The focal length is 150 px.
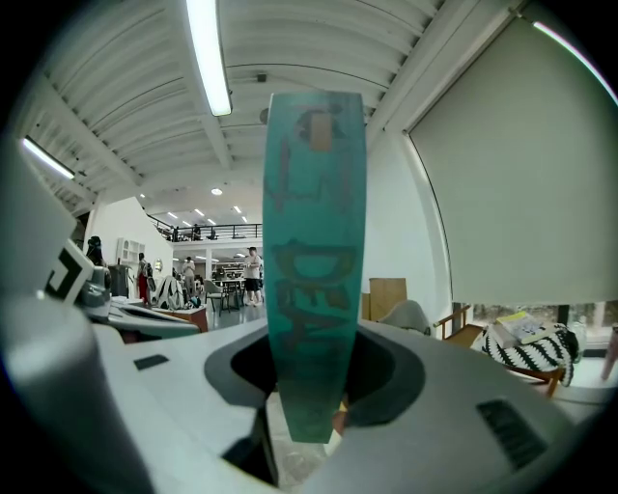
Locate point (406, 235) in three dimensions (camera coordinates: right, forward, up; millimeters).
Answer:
(902, 1285, 110)

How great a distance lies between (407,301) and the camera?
1220 millimetres

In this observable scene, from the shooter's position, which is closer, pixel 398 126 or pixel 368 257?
pixel 398 126

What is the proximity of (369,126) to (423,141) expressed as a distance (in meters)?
0.724

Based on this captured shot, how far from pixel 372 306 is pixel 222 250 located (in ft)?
16.424

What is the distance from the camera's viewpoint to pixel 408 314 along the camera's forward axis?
1.167 metres

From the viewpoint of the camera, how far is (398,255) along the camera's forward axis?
1.399 meters

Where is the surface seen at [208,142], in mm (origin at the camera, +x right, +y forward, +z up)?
(-1418, 1464, 1416)

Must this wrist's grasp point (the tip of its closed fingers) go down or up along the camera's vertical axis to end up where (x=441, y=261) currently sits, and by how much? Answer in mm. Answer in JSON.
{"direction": "down", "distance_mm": 71}

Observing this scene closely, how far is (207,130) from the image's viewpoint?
116.2 centimetres

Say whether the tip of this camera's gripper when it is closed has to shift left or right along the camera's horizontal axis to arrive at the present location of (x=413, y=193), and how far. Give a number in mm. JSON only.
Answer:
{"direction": "right", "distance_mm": 922}

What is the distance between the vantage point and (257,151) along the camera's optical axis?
6.041ft

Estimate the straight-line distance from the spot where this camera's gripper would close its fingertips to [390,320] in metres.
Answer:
1.518

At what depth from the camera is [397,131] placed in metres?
1.238

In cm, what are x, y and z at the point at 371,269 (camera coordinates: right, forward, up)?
(78.9, 190.6, -30.7)

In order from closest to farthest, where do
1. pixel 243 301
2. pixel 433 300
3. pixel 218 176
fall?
pixel 433 300 → pixel 218 176 → pixel 243 301

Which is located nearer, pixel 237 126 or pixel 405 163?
pixel 405 163

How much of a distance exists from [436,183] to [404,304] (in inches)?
46.92

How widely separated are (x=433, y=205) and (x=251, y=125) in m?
2.146

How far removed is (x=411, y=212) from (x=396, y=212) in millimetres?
217

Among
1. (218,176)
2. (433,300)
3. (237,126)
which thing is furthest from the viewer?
(218,176)

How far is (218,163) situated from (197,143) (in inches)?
18.01

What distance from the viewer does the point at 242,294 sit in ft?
12.057

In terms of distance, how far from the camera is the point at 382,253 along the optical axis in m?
1.653

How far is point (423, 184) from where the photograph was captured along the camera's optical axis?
3.667 ft

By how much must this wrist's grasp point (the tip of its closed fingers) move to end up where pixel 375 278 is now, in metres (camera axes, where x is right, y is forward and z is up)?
(0.792, 1.653, -0.344)

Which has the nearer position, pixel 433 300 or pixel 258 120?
pixel 433 300
